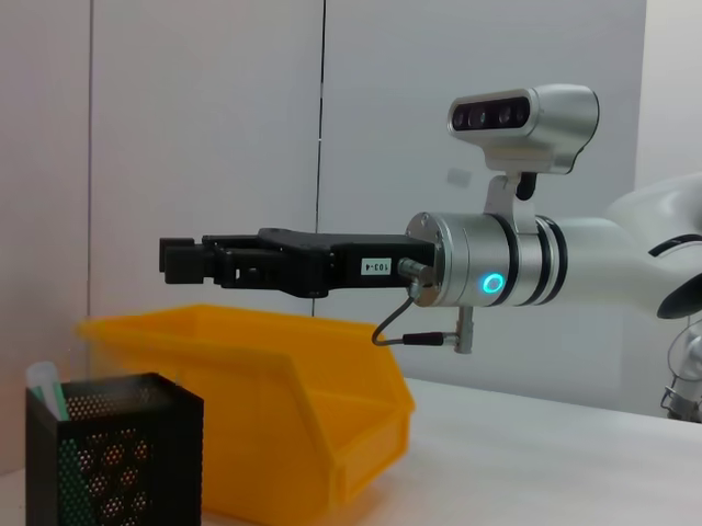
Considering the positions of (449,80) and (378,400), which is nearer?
(378,400)

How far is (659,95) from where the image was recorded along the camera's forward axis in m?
2.170

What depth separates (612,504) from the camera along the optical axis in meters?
0.504

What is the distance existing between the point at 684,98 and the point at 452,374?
1731mm

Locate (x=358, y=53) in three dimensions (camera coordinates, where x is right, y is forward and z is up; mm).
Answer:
(19, 886, 282)

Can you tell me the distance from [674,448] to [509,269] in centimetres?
36.9

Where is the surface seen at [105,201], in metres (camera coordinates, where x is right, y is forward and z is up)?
(-0.207, 0.586, 0.057)

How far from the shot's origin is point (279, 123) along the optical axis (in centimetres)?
82.8

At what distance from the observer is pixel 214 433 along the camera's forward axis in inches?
17.56

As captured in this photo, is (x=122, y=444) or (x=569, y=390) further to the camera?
(x=569, y=390)

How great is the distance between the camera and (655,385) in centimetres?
223.4

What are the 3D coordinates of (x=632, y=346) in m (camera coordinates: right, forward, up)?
(0.964, 2.252, -0.269)

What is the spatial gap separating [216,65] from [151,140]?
132mm

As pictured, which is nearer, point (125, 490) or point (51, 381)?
point (125, 490)

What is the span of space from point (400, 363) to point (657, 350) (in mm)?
1655

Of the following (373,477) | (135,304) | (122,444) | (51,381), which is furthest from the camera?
(135,304)

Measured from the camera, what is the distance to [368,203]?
35.17 inches

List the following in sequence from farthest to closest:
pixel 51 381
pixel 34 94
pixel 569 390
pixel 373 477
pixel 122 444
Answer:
pixel 569 390 > pixel 34 94 > pixel 373 477 > pixel 51 381 > pixel 122 444

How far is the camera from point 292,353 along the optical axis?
21.93 inches

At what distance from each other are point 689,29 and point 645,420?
6.056 ft

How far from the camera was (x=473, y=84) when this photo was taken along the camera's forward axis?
82.8cm

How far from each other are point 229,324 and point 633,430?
1.394ft

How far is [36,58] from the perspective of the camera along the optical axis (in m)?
0.515
